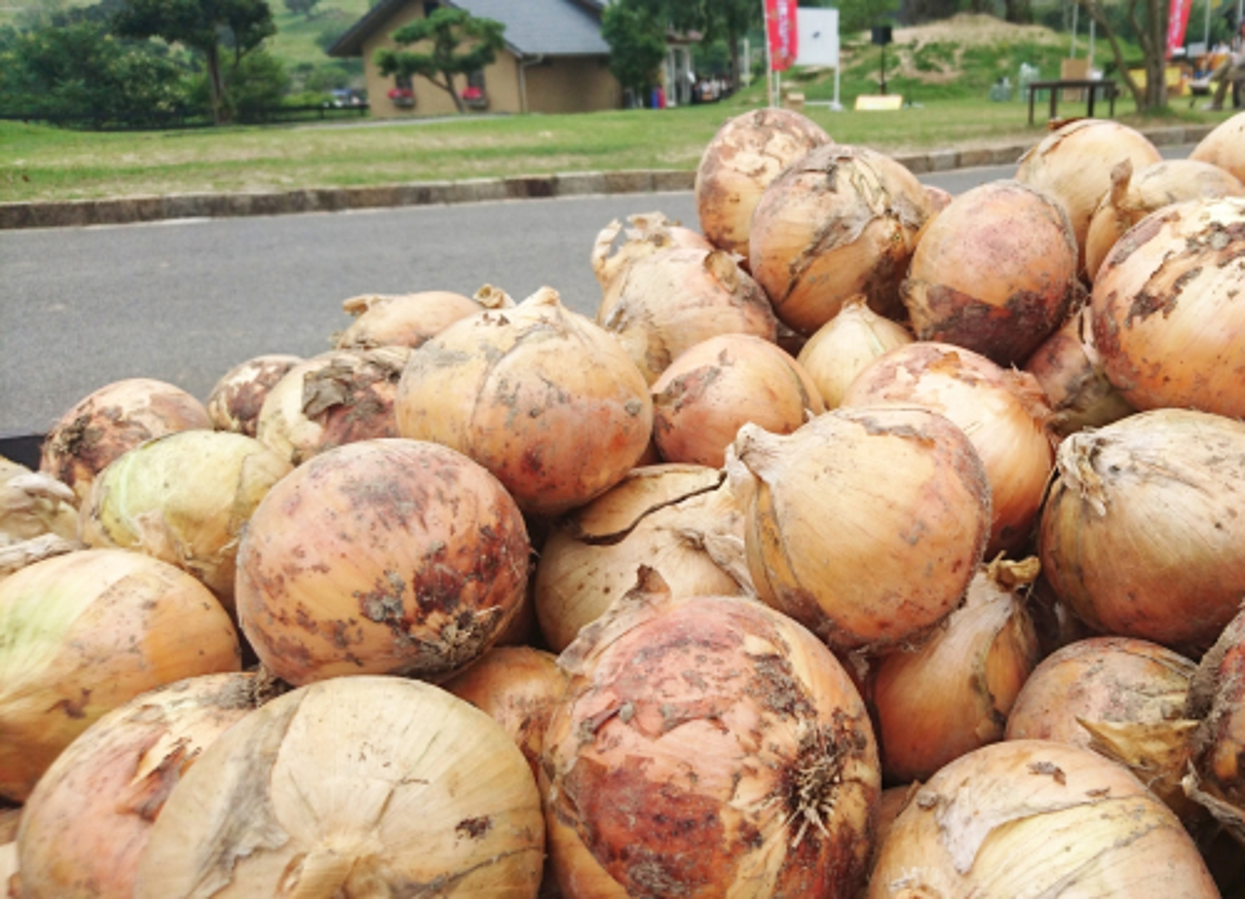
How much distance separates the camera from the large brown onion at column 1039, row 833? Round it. The depth is 36 cm.
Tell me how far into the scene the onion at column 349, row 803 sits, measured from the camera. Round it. Close to 36 cm.
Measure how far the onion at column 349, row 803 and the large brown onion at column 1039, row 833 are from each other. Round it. Somewhere around 18 cm.
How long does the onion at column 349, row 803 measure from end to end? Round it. I'd guess 10 cm.
